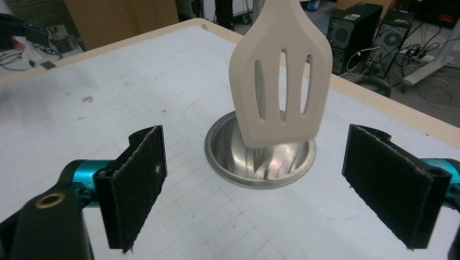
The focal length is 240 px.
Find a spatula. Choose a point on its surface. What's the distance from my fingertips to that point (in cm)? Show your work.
Where the fingertips would meet: pixel (248, 143), depth ≈ 11.2 cm
Spatula: pixel (283, 31), depth ≈ 15.4 cm
Forward = object depth - fingertip depth = 15.4 - 11.2 = 4.2 cm
Right of the fingertips ≈ 2.6 cm
Down from the fingertips ≈ -7.1 cm
Distance = √(forward² + right² + down²) = √(4.2² + 2.6² + (-7.1)²) = 8.6 cm
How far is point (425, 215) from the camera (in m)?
0.063
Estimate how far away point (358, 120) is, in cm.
33.7
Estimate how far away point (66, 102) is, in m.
0.421
